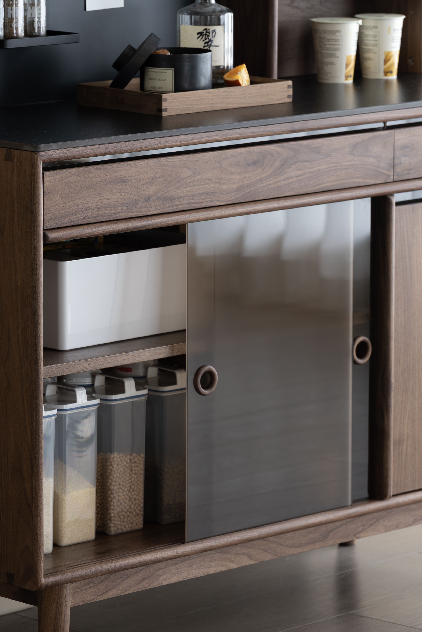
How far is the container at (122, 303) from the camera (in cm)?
586.2
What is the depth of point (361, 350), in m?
6.010
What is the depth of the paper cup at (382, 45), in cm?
638.2
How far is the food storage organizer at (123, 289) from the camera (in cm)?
586.2
